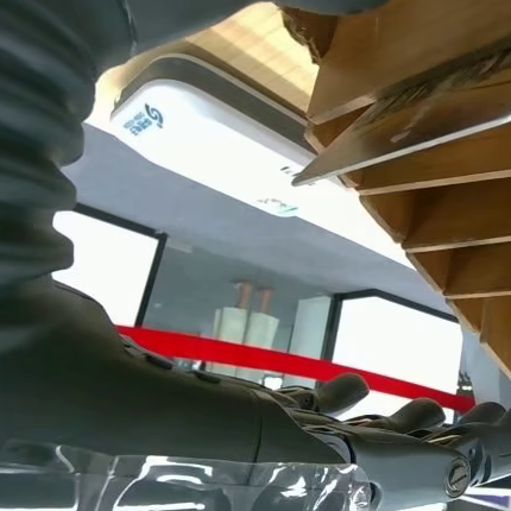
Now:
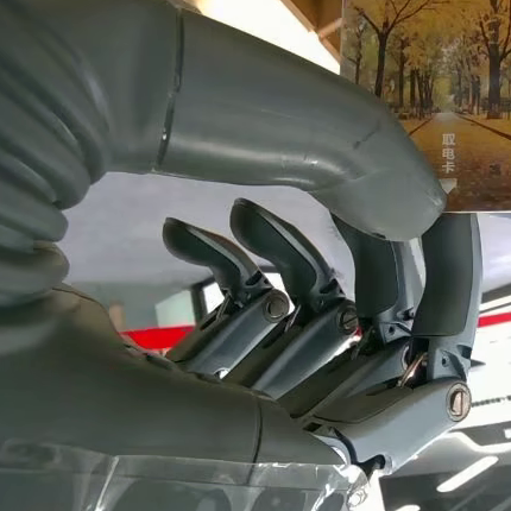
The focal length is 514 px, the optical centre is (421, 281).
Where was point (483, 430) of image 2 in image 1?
out of view
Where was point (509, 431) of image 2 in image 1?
out of view
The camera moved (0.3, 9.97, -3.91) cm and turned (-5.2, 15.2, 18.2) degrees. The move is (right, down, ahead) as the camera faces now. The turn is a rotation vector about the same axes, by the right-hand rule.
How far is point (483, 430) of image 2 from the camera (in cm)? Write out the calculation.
Same point in image 1: out of view, so can't triangulate
Depth ≈ 854.9 cm
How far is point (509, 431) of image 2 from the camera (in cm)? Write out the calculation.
Same point in image 1: out of view, so can't triangulate
Depth ≈ 833.8 cm
